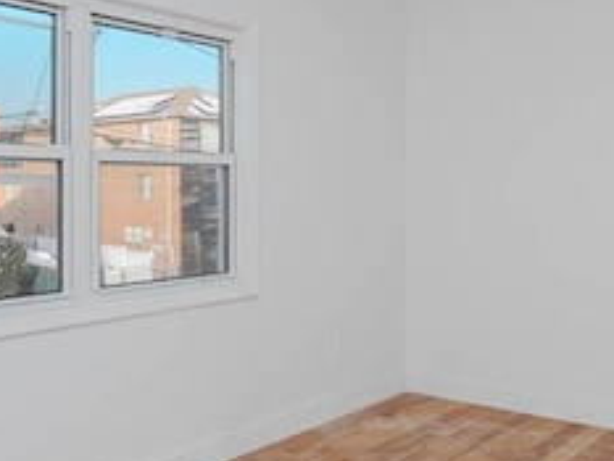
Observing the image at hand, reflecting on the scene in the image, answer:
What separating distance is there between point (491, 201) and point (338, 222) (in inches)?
35.7

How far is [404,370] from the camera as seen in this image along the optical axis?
4919 mm

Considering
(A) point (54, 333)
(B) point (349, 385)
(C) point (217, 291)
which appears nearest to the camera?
(A) point (54, 333)

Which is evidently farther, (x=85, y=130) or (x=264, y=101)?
(x=264, y=101)

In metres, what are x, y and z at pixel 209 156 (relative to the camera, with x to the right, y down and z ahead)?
(-0.45, -0.36, 3.84)

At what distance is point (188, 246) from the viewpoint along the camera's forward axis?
382 centimetres

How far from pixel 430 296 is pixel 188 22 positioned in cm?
221

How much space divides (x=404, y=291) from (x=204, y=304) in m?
1.62

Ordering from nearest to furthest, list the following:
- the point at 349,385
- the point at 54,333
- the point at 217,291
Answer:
the point at 54,333
the point at 217,291
the point at 349,385

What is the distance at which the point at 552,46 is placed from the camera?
4172 mm

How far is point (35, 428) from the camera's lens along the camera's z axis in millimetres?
3097

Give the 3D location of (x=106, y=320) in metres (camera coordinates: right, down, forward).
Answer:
(-0.79, 0.36, 3.32)

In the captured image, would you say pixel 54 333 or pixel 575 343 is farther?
pixel 575 343

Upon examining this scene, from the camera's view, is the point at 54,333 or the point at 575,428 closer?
the point at 54,333

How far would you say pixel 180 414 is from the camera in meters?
3.60

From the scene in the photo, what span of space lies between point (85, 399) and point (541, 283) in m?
2.43

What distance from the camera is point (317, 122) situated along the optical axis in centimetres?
425

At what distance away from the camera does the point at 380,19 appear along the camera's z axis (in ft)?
15.2

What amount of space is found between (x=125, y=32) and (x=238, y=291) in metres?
1.29

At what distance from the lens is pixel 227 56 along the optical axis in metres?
3.89

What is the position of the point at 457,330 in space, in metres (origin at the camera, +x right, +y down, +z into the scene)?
(0.92, 0.60, 4.68)

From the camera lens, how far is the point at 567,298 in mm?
4176

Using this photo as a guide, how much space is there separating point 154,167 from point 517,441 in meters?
2.21
